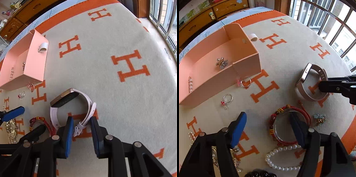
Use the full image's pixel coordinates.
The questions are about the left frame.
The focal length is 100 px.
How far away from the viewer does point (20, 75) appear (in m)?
0.14

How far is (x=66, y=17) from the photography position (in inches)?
8.33

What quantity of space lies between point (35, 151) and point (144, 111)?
0.422 ft

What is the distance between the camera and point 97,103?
0.13m

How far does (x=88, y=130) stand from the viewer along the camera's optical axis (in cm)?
12.5

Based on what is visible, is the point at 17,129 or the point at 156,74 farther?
the point at 17,129

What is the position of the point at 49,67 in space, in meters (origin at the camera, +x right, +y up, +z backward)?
(-0.078, 0.043, -0.179)

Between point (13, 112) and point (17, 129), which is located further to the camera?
point (17, 129)

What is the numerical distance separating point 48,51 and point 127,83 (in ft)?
0.58

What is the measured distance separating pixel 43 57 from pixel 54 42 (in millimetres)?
46

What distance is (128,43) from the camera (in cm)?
13.5

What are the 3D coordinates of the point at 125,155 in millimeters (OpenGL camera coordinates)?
(33, -56, -62)

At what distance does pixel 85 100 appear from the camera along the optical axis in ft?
0.45

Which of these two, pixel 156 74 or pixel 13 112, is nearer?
pixel 156 74

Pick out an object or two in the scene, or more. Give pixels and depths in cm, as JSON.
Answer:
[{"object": "gold comb", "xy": [10, 127], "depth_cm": 19.1}, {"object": "pink-strapped watch", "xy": [64, 98], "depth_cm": 13.1}]

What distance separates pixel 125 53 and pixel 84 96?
0.09 m

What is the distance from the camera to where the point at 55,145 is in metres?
0.07

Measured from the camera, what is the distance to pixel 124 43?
0.451ft
